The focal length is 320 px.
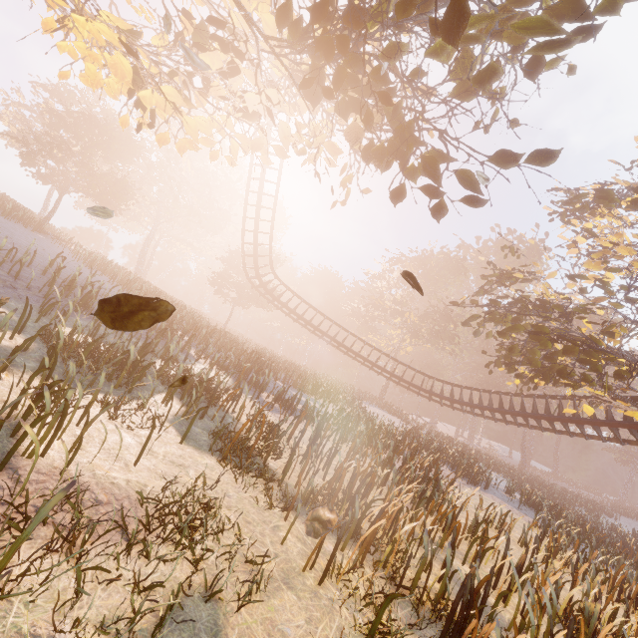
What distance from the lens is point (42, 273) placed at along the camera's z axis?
12070 mm

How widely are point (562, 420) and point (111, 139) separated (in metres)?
39.6

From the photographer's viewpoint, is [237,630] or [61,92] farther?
[61,92]

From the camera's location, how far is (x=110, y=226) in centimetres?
6738

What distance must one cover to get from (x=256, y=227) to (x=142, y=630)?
2222 centimetres

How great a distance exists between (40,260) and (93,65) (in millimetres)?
11531

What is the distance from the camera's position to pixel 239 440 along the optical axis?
7.62 metres

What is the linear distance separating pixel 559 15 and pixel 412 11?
2478 mm

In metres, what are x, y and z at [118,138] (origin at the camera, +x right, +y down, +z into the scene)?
(-17.87, -16.09, 28.38)

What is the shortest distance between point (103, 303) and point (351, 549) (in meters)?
6.34

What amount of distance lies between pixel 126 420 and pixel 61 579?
3.63 metres

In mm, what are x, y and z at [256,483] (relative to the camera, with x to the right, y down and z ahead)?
(-1243, 3291, 6363)

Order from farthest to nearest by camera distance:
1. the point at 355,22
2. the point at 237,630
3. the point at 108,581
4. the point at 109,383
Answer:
the point at 109,383, the point at 355,22, the point at 237,630, the point at 108,581

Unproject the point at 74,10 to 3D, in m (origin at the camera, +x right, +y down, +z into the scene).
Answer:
(-4.20, -5.30, 5.48)

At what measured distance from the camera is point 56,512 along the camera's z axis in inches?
138

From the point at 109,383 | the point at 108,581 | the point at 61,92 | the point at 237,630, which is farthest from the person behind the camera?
the point at 61,92

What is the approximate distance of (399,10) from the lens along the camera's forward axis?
3.08 m

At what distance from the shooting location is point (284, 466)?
8117 millimetres

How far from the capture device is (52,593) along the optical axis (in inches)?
109

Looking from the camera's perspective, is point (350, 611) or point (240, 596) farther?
point (350, 611)

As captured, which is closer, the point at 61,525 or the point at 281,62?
the point at 61,525

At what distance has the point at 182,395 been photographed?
8.52m

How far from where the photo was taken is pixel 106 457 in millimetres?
4902
